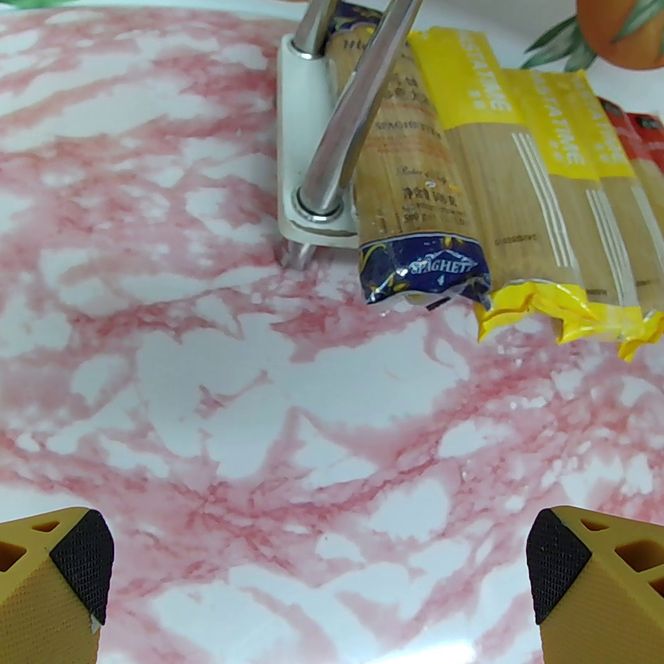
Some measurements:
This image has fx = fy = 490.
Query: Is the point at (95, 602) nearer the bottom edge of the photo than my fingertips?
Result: yep
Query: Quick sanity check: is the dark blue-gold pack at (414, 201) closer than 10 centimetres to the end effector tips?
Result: nope
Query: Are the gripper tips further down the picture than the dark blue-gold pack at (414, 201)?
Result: yep
